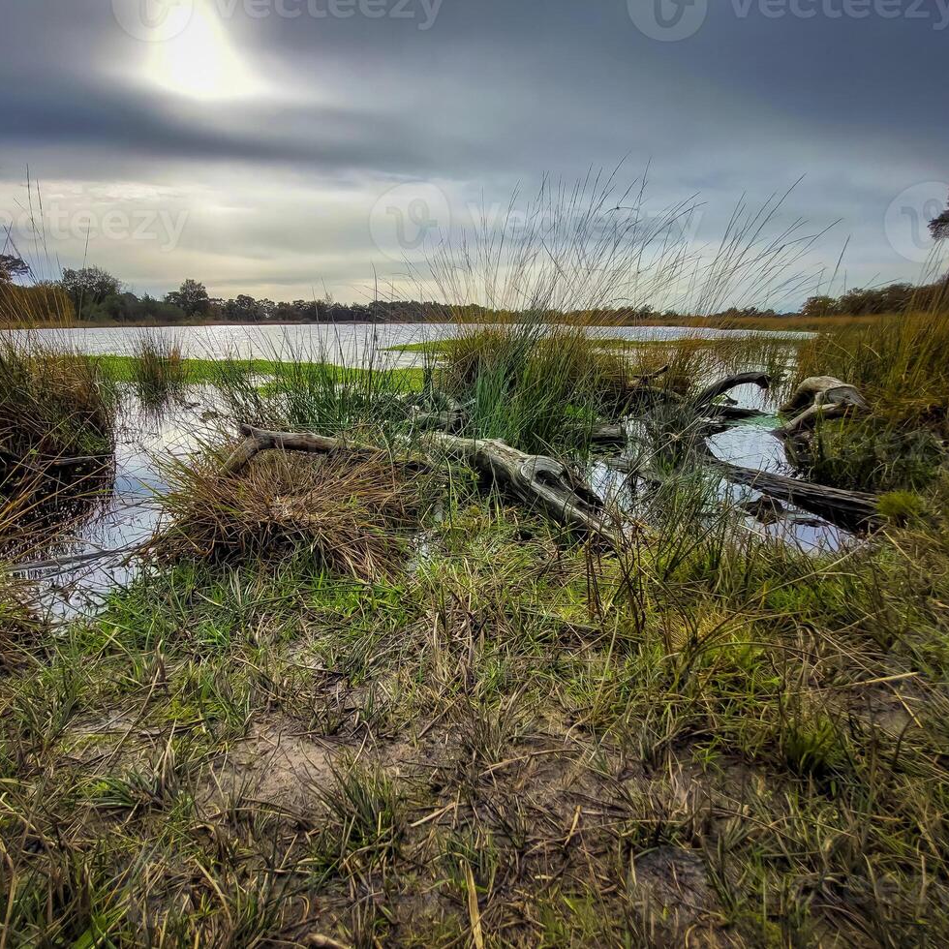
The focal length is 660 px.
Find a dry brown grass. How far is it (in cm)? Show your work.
Location: (291, 512)
Edges: (165, 507), (418, 515)
Size in pixels = √((418 - 165)² + (515 - 507)²) = 253 px
Physical size ≈ 112.5 cm
Distance from the camera = focal length · physical size / size in pixels = 660 · 112.5 / 253 = 293.5 cm
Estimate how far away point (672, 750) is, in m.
1.723
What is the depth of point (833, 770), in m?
1.638
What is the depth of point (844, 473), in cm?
377.2
